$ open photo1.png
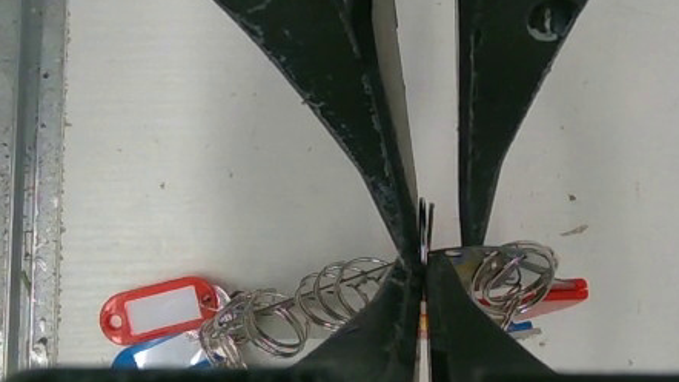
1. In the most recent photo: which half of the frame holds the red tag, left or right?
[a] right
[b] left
b
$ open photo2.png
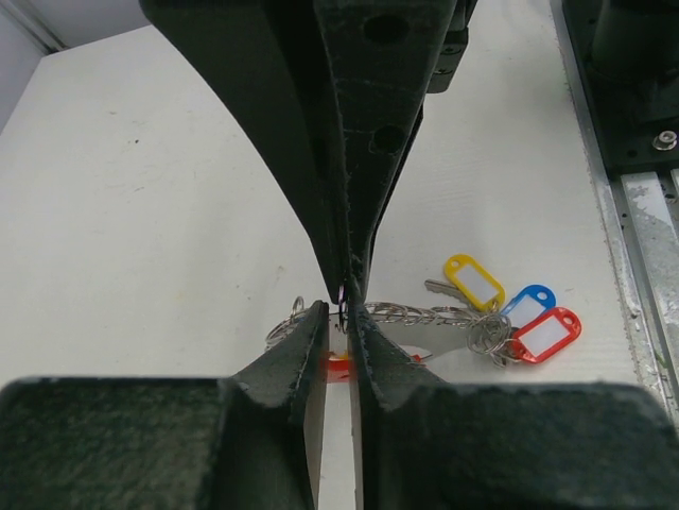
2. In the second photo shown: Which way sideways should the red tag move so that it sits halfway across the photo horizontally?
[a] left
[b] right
a
